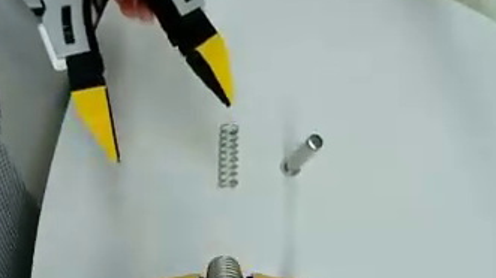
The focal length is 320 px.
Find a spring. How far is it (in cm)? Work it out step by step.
Location: (227, 130)
Opposite edges: (228, 124), (228, 187)
Apparent size = 187 - 124 = 63 px
Actual size ≈ 5.5 cm
Depth = focal length · actual size / apparent size = 320 · 5.5 / 63 = 27.9 cm
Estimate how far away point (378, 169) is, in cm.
27.2
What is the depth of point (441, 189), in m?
0.27
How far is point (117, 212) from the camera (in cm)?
23.8
